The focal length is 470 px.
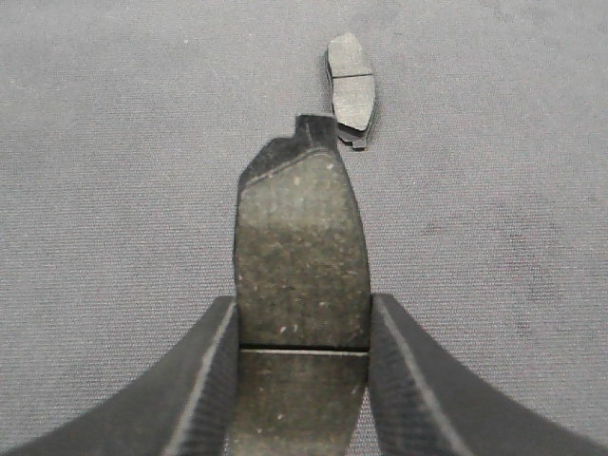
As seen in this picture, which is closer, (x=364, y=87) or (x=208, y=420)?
(x=208, y=420)

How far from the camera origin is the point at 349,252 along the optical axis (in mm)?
115

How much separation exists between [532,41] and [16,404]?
1.523 feet

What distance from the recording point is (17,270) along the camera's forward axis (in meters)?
0.312

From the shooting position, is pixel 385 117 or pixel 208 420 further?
pixel 385 117

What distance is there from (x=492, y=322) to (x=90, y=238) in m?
0.271

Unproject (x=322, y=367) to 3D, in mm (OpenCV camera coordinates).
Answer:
(5, 38, 116)

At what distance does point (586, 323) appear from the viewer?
30.3 centimetres

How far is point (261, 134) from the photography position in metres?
0.361

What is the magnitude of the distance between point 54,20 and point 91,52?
2.21 inches

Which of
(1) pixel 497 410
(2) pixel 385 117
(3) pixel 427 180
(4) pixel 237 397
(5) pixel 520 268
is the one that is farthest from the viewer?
(2) pixel 385 117

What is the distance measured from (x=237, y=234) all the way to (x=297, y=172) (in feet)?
0.070

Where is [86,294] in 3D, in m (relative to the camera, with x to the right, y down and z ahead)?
(-0.140, 0.052, 0.306)

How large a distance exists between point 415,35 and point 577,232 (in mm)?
207

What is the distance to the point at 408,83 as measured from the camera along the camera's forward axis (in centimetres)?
38.5

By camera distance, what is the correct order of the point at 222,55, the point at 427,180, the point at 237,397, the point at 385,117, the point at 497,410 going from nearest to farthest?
the point at 497,410
the point at 237,397
the point at 427,180
the point at 385,117
the point at 222,55

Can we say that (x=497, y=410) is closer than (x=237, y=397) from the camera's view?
Yes

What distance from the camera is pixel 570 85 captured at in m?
0.384

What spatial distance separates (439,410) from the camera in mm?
71

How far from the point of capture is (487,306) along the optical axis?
1.003 feet

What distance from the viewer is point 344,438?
12.0cm

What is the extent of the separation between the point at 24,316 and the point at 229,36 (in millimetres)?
269

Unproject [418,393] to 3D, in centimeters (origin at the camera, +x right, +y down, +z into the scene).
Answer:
(1.9, 3.0, 7.9)
